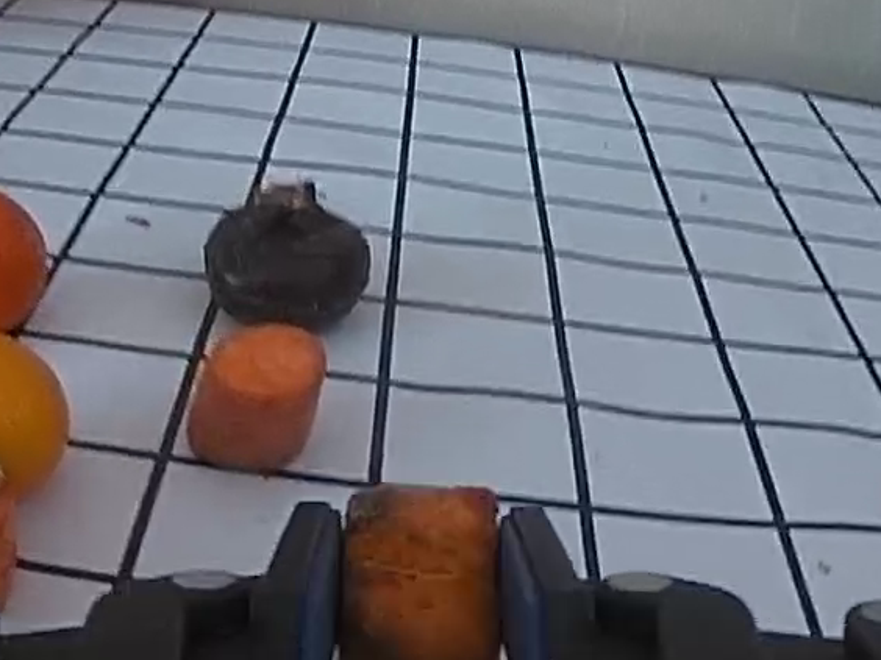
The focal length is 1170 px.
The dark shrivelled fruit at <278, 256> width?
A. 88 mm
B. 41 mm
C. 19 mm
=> B.
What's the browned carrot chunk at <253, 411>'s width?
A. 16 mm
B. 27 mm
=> B.
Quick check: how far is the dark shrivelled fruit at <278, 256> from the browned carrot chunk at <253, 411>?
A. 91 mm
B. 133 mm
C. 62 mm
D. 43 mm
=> C.
